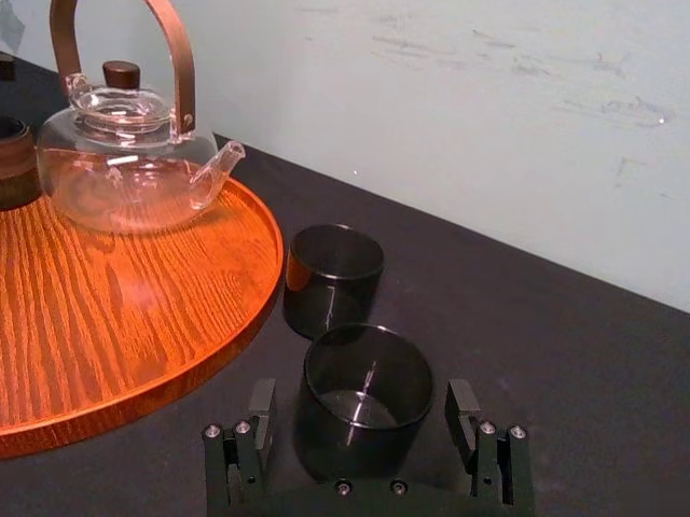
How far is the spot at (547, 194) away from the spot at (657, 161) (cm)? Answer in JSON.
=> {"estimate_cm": 9.5}
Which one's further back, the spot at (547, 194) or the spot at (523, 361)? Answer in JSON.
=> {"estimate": "spot at (547, 194)"}
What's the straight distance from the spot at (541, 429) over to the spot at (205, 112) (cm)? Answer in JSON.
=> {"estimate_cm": 54.6}
